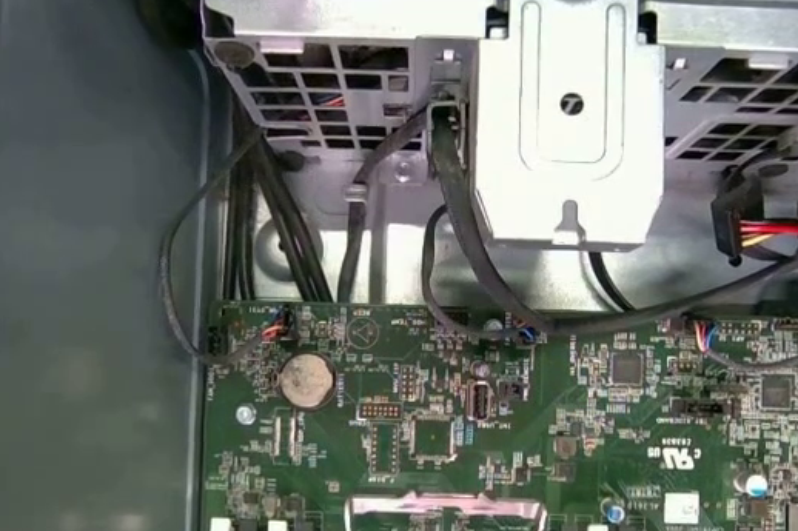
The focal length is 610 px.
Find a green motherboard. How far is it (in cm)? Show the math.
Position in the image: (607, 482)
Edges: (203, 497), (789, 513)
Size in pixels = sqrt((789 - 203)^2 + (513 - 497)^2) = 586 px
True size ≈ 22.6 cm
Distance = focal length * true size / size in pixels = 610 * 22.6 / 586 = 23.5 cm
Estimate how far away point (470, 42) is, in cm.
15.9
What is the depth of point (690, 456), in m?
0.234
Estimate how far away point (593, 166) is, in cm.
15.5
